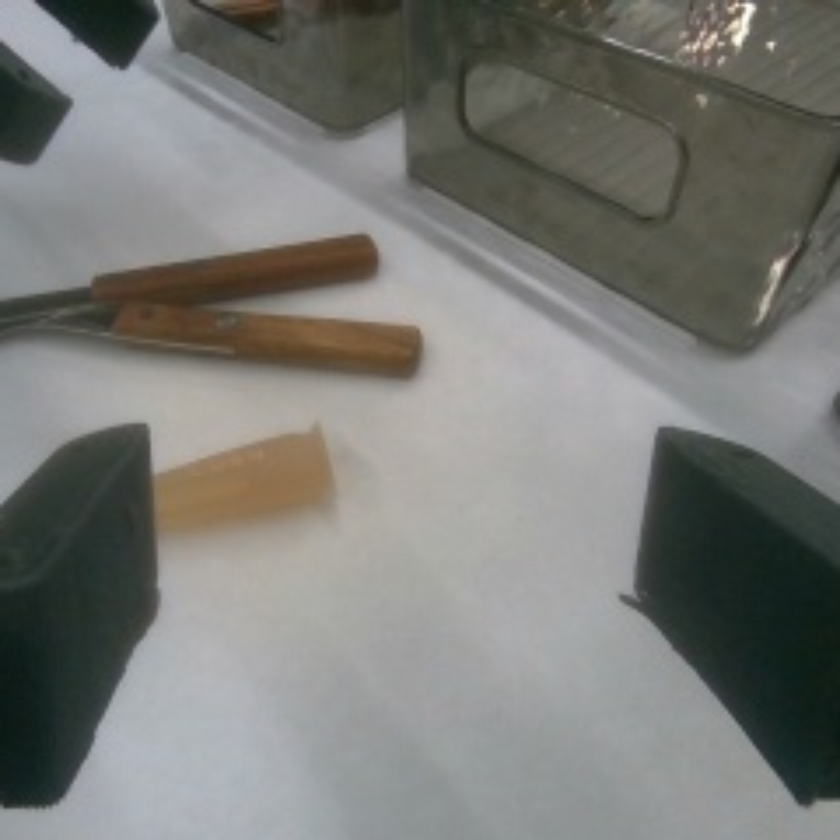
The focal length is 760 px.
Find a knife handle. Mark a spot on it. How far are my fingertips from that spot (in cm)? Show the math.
Where the fingertips would meet: pixel (388, 465), depth ≈ 11.2 cm
Knife handle: pixel (348, 344), depth ≈ 23.1 cm
Forward = object depth - fingertip depth = 23.1 - 11.2 = 11.9 cm
Right of the fingertips ≈ -0.3 cm
Down from the fingertips ≈ -2.9 cm
Distance = √(forward² + right² + down²) = √(11.9² + (-0.3)² + (-2.9)²) = 12.3 cm
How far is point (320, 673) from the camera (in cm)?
17.6
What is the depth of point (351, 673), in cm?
17.6
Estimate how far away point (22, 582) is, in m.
0.065
